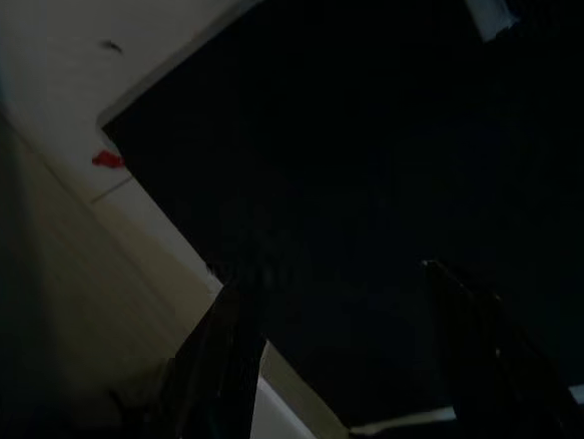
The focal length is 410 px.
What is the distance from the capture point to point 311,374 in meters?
0.941

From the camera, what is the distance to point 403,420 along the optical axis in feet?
3.138

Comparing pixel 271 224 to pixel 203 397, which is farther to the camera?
pixel 271 224

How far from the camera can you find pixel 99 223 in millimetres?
868

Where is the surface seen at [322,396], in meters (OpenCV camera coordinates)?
(0.072, 0.421, 0.976)

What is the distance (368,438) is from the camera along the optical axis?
102.6 centimetres

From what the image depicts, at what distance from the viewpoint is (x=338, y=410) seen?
993 millimetres

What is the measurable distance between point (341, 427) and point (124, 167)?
2.640 feet

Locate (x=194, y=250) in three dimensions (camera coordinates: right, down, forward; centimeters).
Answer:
(-19.4, 6.1, 82.6)

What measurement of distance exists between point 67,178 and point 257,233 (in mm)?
409

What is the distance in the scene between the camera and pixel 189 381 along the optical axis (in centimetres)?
7.4

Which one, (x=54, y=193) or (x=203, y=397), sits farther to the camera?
(x=54, y=193)

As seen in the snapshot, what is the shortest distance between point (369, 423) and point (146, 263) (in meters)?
0.650

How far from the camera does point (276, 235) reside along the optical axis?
73.9 centimetres

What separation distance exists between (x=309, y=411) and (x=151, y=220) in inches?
23.88

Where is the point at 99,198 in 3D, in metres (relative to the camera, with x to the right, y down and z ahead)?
(-0.388, -0.042, 0.838)

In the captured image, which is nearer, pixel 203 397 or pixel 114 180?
pixel 203 397

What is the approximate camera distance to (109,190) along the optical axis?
2.681ft

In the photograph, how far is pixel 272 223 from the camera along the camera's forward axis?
727mm

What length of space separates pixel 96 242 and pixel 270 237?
16.29 inches
